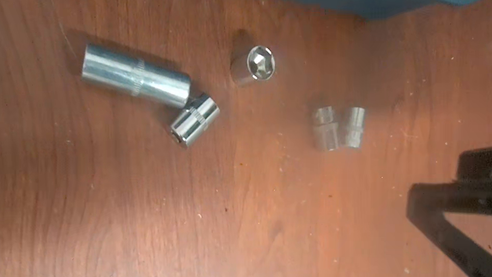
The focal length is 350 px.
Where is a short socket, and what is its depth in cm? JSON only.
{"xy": [200, 112], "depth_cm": 17.5}
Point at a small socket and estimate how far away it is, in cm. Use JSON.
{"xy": [324, 119], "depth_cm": 21.5}
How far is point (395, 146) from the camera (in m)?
0.260
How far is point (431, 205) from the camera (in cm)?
15.6
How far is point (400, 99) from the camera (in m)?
0.259
